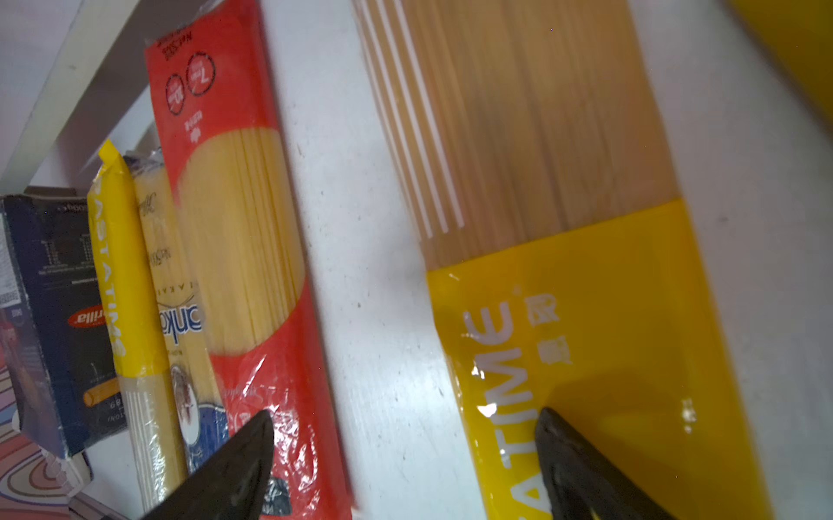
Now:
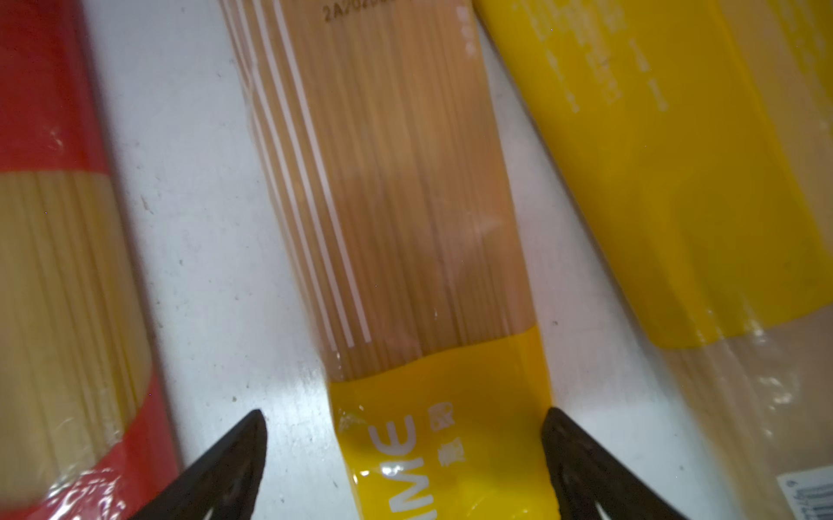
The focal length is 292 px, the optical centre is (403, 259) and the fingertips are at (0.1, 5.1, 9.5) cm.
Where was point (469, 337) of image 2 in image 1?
[577, 219]
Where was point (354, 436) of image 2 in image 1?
[449, 322]
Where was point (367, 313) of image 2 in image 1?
[459, 197]
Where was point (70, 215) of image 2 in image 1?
[258, 159]
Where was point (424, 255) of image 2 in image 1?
[519, 134]
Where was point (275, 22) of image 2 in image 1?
out of view
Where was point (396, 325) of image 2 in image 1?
[487, 209]
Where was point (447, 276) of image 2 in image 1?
[549, 152]
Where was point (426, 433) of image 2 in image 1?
[524, 325]
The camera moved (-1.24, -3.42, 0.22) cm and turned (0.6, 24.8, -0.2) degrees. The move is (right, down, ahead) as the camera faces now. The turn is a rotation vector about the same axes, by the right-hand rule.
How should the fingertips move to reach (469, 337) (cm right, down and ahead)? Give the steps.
In image 1: (577, 219)
Lens distortion: small
Corrected for the turn = (577, 219) rotated by (-0.6, -24.8, 0.2) degrees = (434, 228)
Parallax in y = 228 - 337 = -109 px
Pixels from centre = 228 - 259 = -31 px
Depth = (focal length * move down - pixels from centre * move ahead) / parallax = (292 * (-3.42) - (-31) * 0.22) / (-109) = (-998.64 - (-6.82)) / (-109) = -991.82 / (-109) = 9.1 cm
Right of the camera = (x - centre x) * depth / focal length = (469 - 403) * 9.1 / 292 = 2.1 cm
Down from the camera = (y - centre y) * depth / focal length = (337 - 259) * 9.1 / 292 = 2.4 cm
Offset = (right, down, depth) - fingertips = (2.1, 2.4, 9.1) - (0.1, 5.1, 9.5) = (2.0, -2.7, -0.4) cm
Is that point where the fingertips would close? no
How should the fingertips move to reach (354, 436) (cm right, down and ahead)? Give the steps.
In image 1: (449, 322)
Lens distortion: small
Corrected for the turn = (449, 322) rotated by (-0.6, -24.8, 0.2) degrees = (320, 327)
Parallax in y = 327 - 436 = -109 px
Pixels from centre = 327 - 259 = 68 px
Depth = (focal length * move down - pixels from centre * move ahead) / parallax = (292 * (-3.42) - 68 * 0.22) / (-109) = (-998.64 - 14.96) / (-109) = -1013.6 / (-109) = 9.3 cm
Right of the camera ≈ -1.5 cm
Down from the camera ≈ 5.2 cm
Offset = (right, down, depth) - fingertips = (-1.5, 5.2, 9.3) - (0.1, 5.1, 9.5) = (-1.6, 0.1, -0.2) cm
Is that point where the fingertips would close? yes
